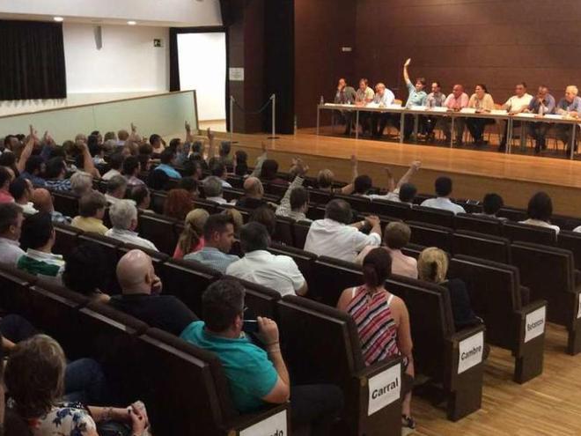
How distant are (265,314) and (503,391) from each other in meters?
1.75

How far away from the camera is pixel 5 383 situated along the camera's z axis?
1843 millimetres

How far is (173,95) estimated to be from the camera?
508 inches

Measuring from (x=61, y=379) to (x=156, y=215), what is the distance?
10.4 feet

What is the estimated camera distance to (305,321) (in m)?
2.96

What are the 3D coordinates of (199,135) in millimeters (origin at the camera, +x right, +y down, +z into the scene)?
(-1885, -1711, 13718)

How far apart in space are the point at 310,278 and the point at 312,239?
69 cm

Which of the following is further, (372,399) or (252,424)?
(372,399)

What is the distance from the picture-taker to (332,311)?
2.89 m

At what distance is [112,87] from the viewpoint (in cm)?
1495

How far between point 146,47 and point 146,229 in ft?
37.6

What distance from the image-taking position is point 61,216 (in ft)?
16.5

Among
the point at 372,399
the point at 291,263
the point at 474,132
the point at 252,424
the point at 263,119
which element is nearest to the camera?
the point at 252,424

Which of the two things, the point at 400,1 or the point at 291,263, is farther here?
the point at 400,1

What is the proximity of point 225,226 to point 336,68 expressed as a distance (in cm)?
1228

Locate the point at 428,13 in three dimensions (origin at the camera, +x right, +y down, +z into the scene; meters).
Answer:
(2.99, -4.43, 14.63)

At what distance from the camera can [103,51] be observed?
14648 millimetres

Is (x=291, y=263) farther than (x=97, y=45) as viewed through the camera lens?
No

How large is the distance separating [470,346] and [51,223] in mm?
2333

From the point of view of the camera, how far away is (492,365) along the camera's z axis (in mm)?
4423

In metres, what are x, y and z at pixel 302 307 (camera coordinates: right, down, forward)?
(0.05, 0.40, 2.95)

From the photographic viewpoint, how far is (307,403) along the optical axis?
9.04ft

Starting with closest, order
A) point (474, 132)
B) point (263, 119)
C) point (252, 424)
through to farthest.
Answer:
point (252, 424) < point (474, 132) < point (263, 119)
